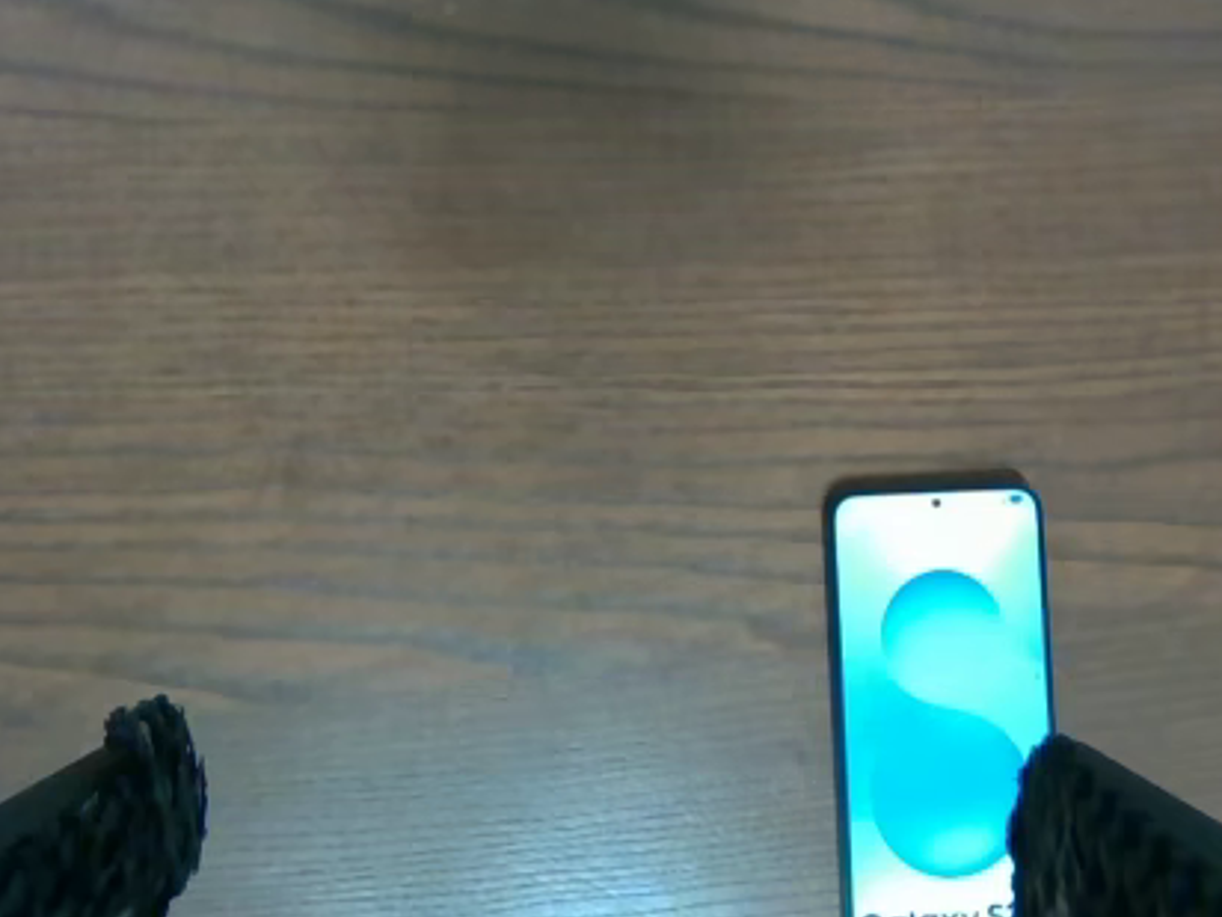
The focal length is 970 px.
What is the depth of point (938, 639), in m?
0.322
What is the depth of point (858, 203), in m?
0.340
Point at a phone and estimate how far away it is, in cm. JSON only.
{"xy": [935, 538], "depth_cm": 32.5}
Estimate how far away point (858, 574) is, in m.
0.322
